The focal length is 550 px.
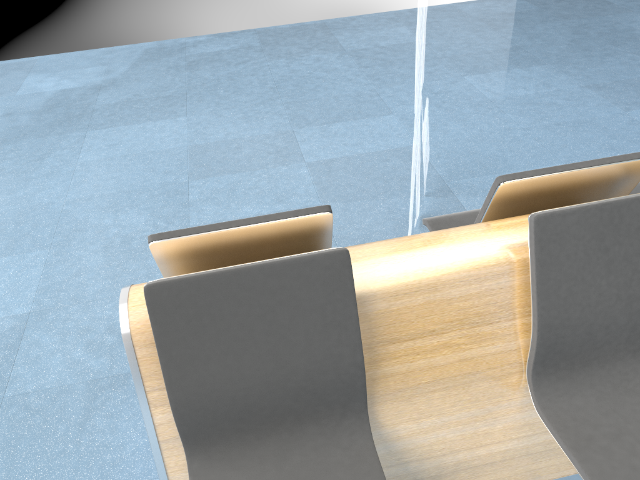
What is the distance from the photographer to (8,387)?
2.22 meters

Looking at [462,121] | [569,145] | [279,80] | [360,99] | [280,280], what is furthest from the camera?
[279,80]

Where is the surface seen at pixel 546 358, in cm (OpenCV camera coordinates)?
(62, 33, 152)

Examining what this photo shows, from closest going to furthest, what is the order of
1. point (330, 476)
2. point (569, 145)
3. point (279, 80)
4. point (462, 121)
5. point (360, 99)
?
point (330, 476) → point (569, 145) → point (462, 121) → point (360, 99) → point (279, 80)

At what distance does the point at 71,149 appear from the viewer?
3.89 meters

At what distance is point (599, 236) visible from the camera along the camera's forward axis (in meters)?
1.43

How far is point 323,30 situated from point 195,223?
3444mm

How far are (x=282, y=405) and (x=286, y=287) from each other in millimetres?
325

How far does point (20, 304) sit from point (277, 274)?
1858 mm

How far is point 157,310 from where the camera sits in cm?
129

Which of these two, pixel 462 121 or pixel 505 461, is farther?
pixel 462 121

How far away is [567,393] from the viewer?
1557 mm

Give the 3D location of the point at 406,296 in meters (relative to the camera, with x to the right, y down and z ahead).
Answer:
(0.23, 0.15, 1.46)

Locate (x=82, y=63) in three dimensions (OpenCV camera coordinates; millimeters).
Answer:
(-2302, -1714, 5380)

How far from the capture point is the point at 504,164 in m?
3.33

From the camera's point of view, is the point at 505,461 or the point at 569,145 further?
the point at 569,145

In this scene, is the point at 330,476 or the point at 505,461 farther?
the point at 505,461

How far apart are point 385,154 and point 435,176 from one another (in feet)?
1.32

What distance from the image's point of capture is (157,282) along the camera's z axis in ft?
4.19

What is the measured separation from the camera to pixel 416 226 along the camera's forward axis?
2892 mm

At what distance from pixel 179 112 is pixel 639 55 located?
3.77 metres

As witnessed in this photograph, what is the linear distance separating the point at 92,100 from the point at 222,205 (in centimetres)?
216

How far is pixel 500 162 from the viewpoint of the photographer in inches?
132
